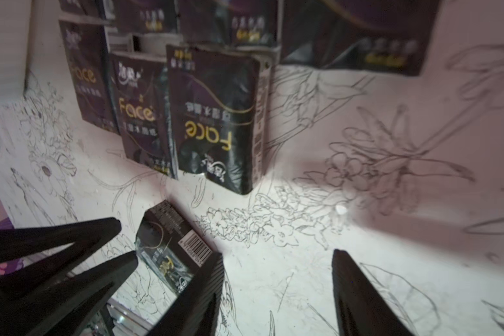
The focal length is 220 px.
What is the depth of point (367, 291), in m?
0.07
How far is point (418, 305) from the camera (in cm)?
10.8
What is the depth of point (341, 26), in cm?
6.6
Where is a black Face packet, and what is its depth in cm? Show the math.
Location: (139, 70)
Edge pixels: (137, 52), (146, 165)
Size in the image = √((146 - 137)² + (165 - 52)²) = 113 px
Real size ≈ 6.1 cm
Depth = focal length · real size / size in the image = 220 · 6.1 / 113 = 11.9 cm
